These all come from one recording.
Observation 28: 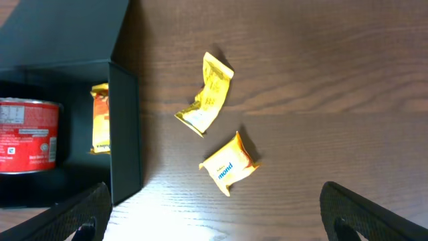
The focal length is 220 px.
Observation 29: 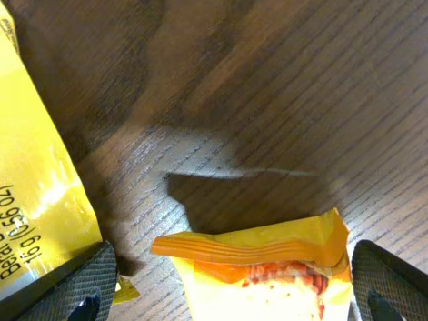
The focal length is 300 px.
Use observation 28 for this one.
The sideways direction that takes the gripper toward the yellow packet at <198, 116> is left.
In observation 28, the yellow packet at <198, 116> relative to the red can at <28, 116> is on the right.
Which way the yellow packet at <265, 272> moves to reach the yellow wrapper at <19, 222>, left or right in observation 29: left.
